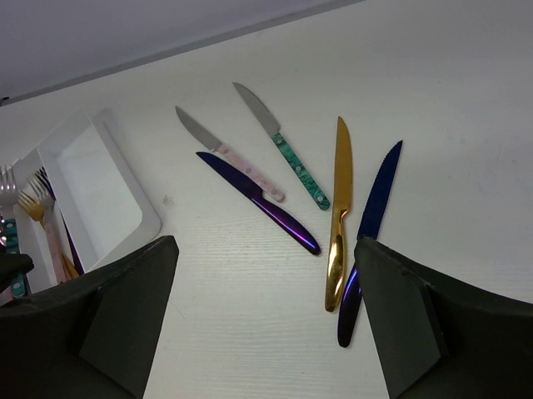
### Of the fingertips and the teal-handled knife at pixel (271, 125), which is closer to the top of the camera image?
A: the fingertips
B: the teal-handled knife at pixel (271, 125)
B

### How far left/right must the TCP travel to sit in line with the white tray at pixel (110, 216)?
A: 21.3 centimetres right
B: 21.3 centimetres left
B

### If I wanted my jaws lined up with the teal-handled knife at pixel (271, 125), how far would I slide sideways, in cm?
0.7 centimetres right.

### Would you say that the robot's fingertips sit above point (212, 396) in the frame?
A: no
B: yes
B

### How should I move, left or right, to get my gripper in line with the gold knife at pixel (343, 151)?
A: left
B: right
B

